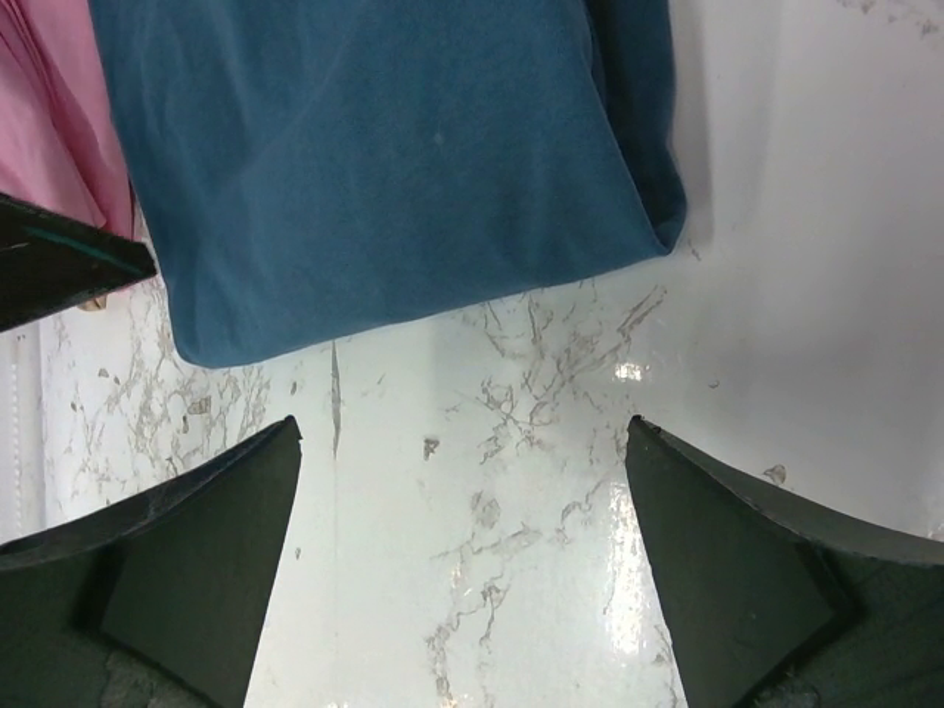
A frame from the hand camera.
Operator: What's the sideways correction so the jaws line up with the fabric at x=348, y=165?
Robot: Left: 3.5 centimeters.
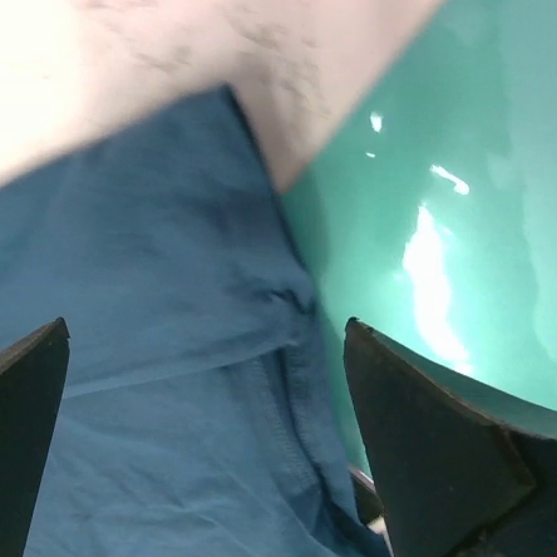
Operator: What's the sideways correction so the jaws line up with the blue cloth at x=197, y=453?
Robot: Left: 0.6 centimeters.
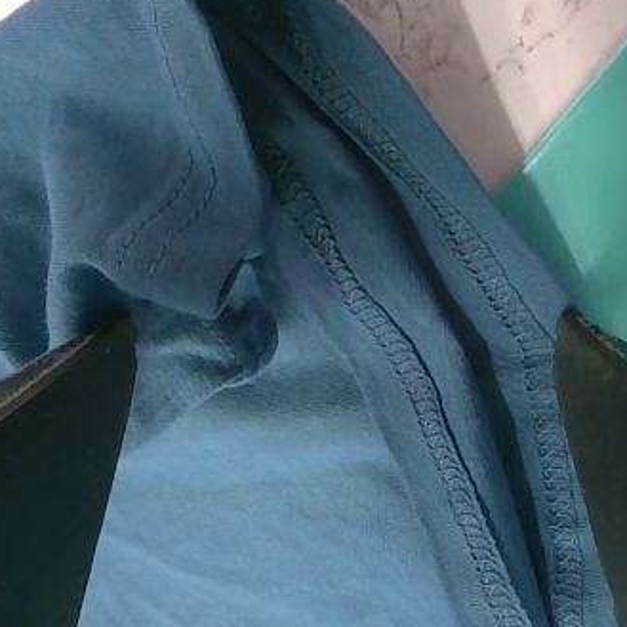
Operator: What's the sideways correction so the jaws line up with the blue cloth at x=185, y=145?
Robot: Left: 2.9 centimeters.
